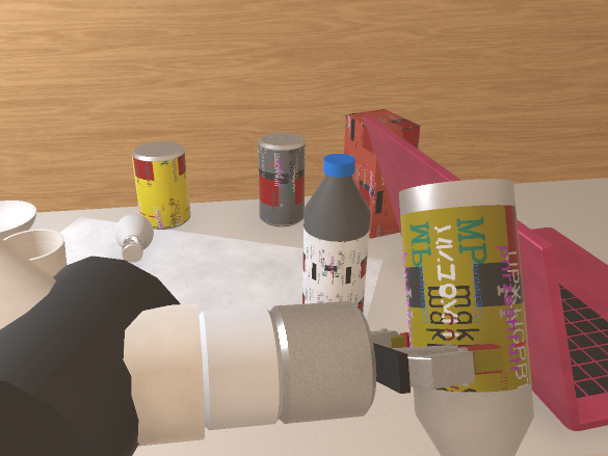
Prompt: Compute the depth of the bottle at (468, 311) in camera coordinates. Answer in m. Reply in plain English.
Response: Maybe 0.328 metres.

Prompt: How far back from the lens is the bulb at (133, 236) in m? Reply in plain English.
Response: 0.709 metres or so.

Prompt: How far from the camera would you say the point at (291, 212) is in m? Reply in plain English.
Response: 0.808 metres or so.

